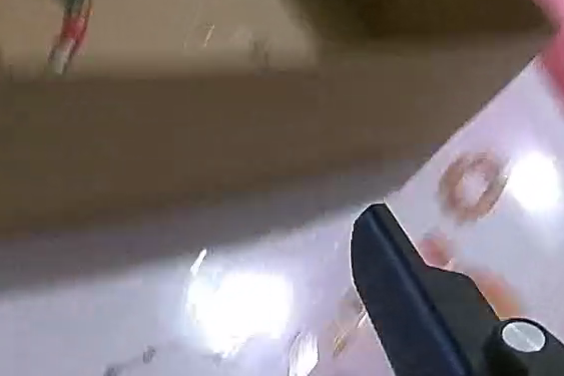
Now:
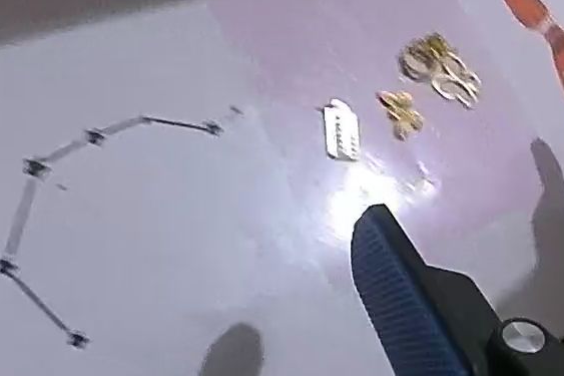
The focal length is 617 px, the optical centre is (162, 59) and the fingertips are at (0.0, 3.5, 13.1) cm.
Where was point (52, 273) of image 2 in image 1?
out of view
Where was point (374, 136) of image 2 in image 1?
[325, 360]
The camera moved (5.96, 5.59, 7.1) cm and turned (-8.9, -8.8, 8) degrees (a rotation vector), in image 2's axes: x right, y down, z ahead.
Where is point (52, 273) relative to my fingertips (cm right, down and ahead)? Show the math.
In image 1: out of view, so can't triangulate
Depth by eye ≈ 13.7 cm
Right of the camera ≈ -2.6 cm
Down from the camera ≈ 5.0 cm
From the fingertips = (right, down, depth) - fingertips = (-2.6, 5.0, 13.7) - (0.0, 3.5, 13.1) = (-2.6, 1.5, 0.6) cm
Between the fingers? maybe
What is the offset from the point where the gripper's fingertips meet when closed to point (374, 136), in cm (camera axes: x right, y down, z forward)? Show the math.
In image 1: (325, 360)
Lens distortion: too large to triangulate
Depth by eye ≈ 17.0 cm
Right of the camera ≈ 6.1 cm
Down from the camera ≈ 2.2 cm
From the fingertips = (right, down, depth) - fingertips = (6.1, 2.2, 17.0) - (0.0, 3.5, 13.1) = (6.1, -1.3, 3.9) cm
Between the fingers? no
